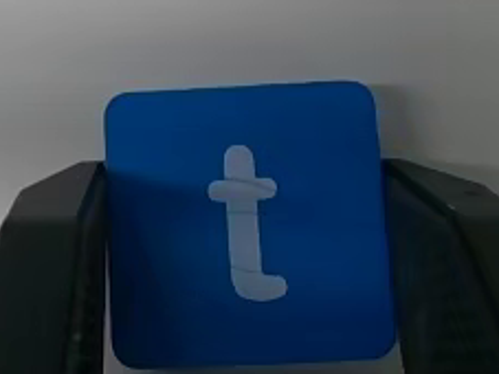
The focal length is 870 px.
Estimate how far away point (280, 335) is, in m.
0.091
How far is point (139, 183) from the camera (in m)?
0.094
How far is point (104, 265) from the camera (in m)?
0.089
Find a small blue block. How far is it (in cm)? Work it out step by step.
Pixel: (245, 192)
Opposite edges: (239, 89), (255, 363)
Size in pixels = sqrt((255 - 239)^2 + (363 - 89)^2) = 274 px
Physical size ≈ 3.0 cm
Distance from the camera = focal length * physical size / size in pixels = 870 * 3.0 / 274 = 9.5 cm
